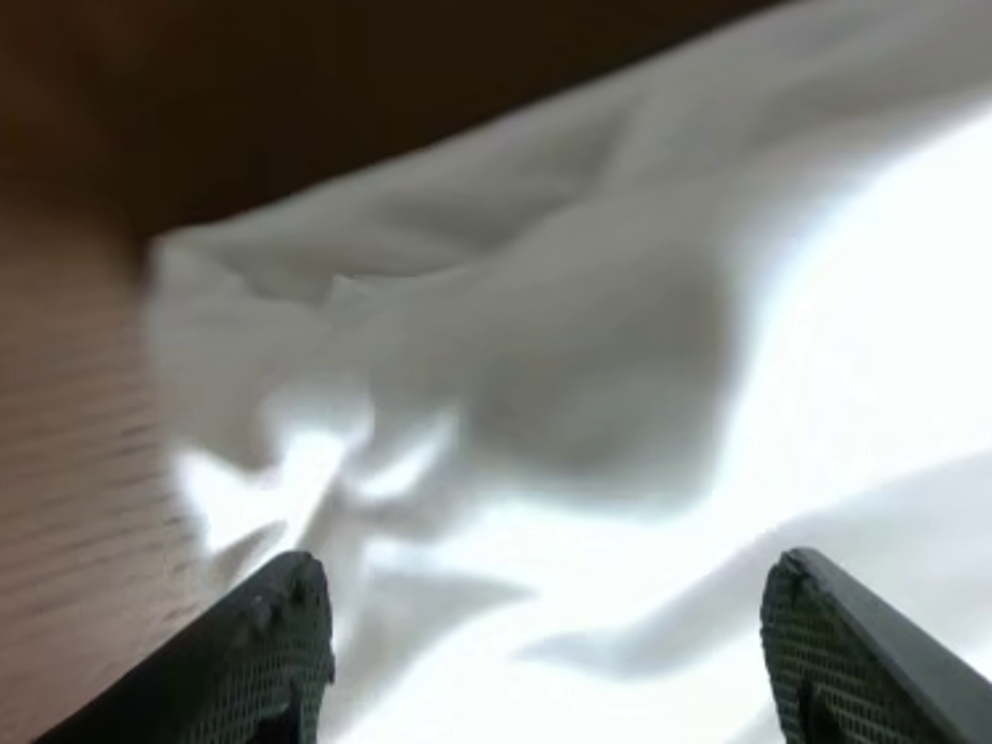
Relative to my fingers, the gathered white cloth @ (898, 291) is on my right.
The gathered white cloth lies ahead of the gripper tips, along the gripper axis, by 95 millimetres.
